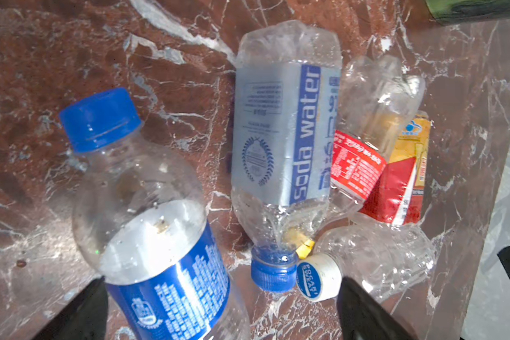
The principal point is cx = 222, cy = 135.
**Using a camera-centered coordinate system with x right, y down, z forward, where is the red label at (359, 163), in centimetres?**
(9.8, 1.7, 19.7)

